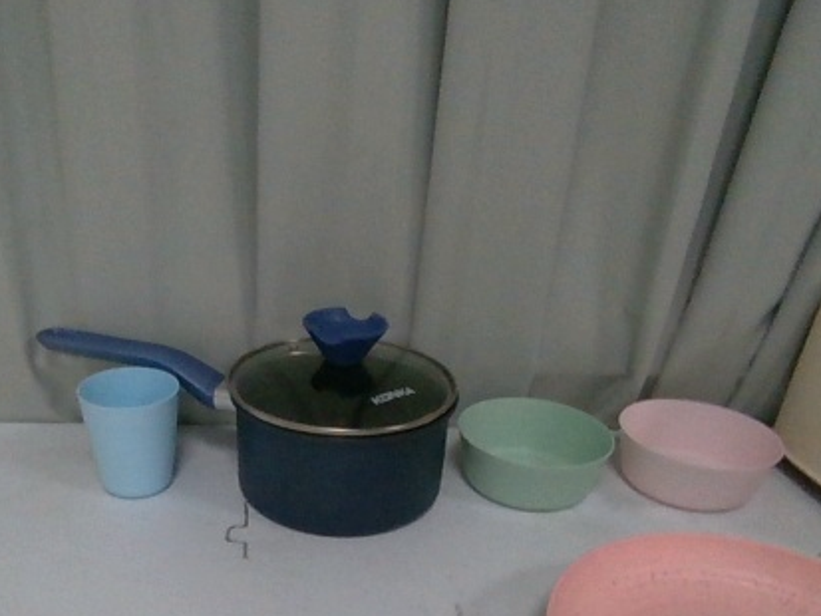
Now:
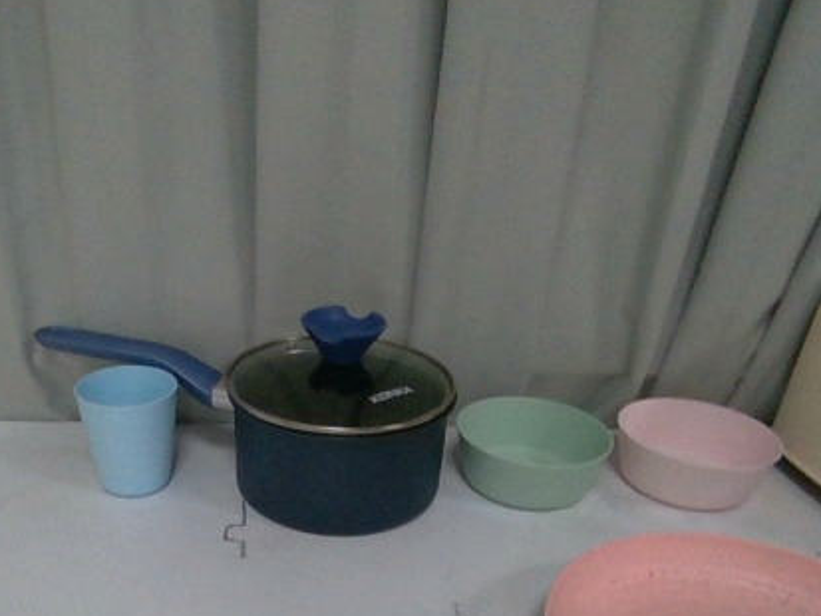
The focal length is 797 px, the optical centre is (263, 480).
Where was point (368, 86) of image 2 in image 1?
[370, 88]
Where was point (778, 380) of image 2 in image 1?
[779, 382]
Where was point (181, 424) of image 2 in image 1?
[183, 425]
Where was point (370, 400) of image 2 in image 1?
[372, 401]
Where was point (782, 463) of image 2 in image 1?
[783, 465]
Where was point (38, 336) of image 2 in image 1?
[41, 338]
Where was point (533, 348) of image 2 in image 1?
[535, 350]
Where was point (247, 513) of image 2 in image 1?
[249, 514]
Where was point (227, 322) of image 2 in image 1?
[229, 324]
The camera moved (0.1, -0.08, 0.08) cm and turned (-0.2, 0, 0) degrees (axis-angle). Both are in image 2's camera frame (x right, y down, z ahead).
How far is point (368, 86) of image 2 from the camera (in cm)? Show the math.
In image 1: (370, 88)
Lens distortion: small
With the camera's turn undone = (370, 88) rotated by (0.2, 0, 0) degrees = (370, 85)
Disparity in x = 370 − 368 = 2 px, too small to triangulate
Estimated depth ≈ 54.3 cm
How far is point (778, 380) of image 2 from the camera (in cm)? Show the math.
In image 1: (779, 382)
Lens distortion: small
With the camera's turn undone = (779, 382) rotated by (0.2, 0, 0) degrees = (779, 379)
Disparity in x = 779 − 778 = 1 px, too small to triangulate
Estimated depth ≈ 66.3 cm
